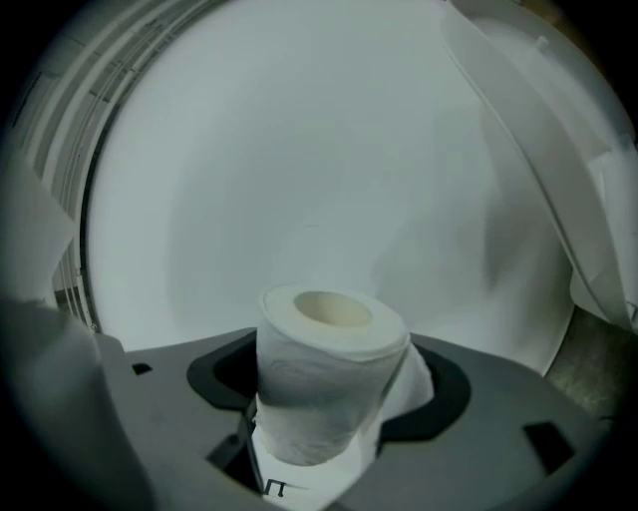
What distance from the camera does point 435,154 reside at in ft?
0.466

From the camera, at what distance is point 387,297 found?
0.162 metres

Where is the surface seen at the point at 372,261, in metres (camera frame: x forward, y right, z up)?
(0.161, 0.057, -0.010)

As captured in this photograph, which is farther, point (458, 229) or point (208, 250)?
point (208, 250)

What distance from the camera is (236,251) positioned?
0.568 feet

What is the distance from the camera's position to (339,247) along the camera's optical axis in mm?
162

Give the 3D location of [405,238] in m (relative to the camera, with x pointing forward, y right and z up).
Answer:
(0.155, 0.094, 0.017)

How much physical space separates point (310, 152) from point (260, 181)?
69 millimetres

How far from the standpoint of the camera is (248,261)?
173mm

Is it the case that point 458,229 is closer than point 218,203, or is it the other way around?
point 458,229

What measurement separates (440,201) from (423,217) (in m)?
0.032

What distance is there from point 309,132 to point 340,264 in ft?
0.547

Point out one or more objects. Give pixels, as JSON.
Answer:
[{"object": "roll", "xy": [329, 344]}]

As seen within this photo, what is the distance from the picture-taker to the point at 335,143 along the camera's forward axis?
15.5 centimetres

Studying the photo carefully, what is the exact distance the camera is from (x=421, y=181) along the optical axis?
0.148 m

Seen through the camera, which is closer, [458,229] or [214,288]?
[458,229]

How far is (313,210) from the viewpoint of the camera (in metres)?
0.162

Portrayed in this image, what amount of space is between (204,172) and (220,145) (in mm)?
46
